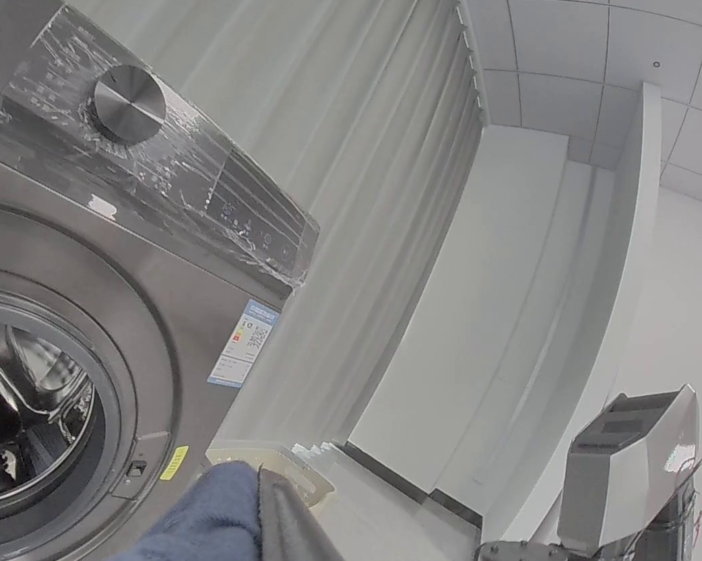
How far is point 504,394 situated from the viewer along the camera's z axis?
234.2 cm

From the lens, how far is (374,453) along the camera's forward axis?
2408 millimetres

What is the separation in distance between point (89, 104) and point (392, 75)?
61.59 inches

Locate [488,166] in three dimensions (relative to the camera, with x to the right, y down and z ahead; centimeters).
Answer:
(113.2, -90.4, 279.4)

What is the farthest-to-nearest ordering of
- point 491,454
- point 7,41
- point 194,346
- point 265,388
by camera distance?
point 491,454
point 265,388
point 194,346
point 7,41

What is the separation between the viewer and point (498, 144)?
281.7 centimetres

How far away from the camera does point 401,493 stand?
7.315 feet

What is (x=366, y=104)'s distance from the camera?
1373mm

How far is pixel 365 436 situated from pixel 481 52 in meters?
2.805

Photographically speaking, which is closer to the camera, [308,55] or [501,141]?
[308,55]

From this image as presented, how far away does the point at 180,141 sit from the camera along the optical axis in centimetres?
25.3

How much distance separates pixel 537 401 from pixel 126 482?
2556 mm

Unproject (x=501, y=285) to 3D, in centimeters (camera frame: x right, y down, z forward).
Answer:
(108.4, 2.9, 253.0)

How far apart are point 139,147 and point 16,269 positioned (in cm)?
13.3

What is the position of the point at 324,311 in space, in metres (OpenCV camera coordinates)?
(-0.119, 0.140, 1.603)

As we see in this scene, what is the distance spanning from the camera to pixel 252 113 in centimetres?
91.7

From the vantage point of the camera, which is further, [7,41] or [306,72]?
[306,72]

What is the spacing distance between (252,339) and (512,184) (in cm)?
280.1

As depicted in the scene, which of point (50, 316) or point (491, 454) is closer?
point (50, 316)

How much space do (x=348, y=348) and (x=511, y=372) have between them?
4.039 ft

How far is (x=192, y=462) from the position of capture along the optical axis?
38.8 cm

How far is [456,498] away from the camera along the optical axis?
87.86 inches

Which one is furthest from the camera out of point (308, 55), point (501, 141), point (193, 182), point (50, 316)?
point (501, 141)
